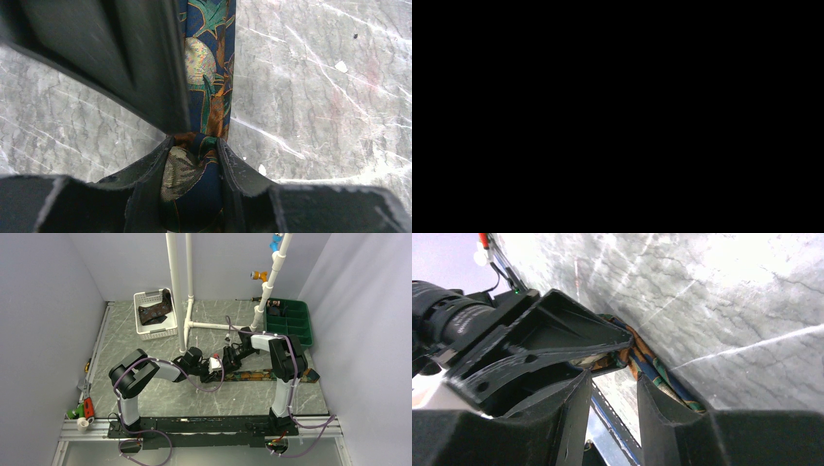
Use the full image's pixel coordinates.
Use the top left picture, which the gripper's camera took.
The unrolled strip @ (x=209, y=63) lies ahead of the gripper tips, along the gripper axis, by 4.6 centimeters.
